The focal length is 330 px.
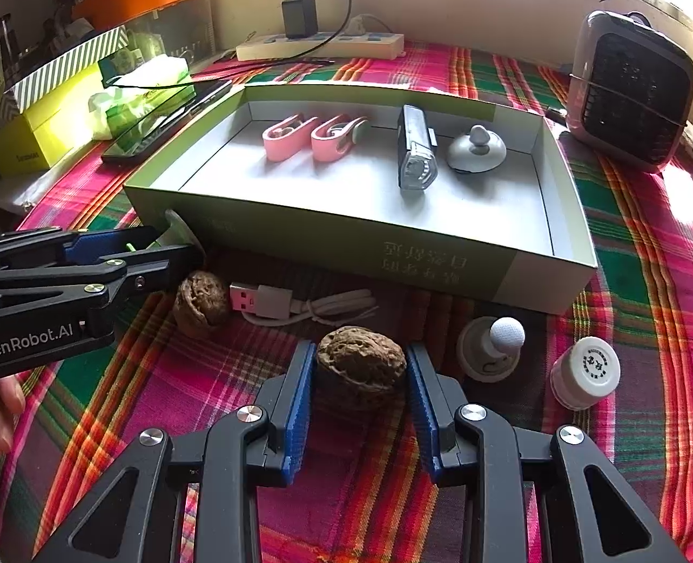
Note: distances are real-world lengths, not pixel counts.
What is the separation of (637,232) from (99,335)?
29.1 cm

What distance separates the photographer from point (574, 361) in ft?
0.334

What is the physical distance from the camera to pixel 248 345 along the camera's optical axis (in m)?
0.137

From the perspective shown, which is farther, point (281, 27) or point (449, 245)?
point (281, 27)

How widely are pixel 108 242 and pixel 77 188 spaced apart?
0.183 m

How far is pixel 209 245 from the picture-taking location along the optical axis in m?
0.172

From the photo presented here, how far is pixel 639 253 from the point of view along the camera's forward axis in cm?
15.0

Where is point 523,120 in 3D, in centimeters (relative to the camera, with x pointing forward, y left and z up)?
(19.1, -12.5, 11.3)

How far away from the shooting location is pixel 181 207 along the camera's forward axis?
0.152m

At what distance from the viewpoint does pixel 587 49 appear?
165 mm

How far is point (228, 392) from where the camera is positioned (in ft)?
0.407

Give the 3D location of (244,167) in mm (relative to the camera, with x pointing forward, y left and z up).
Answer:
(215, 72, 79)

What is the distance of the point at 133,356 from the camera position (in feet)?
0.442

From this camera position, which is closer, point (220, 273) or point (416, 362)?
point (416, 362)

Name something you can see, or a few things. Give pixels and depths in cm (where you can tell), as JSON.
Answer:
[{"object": "walnut", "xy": [361, 361], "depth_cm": 10.3}, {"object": "plaid cloth", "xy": [684, 337]}]

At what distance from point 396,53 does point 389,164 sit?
11.39 inches

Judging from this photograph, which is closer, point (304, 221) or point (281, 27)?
point (304, 221)

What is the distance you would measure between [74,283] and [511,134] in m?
0.267
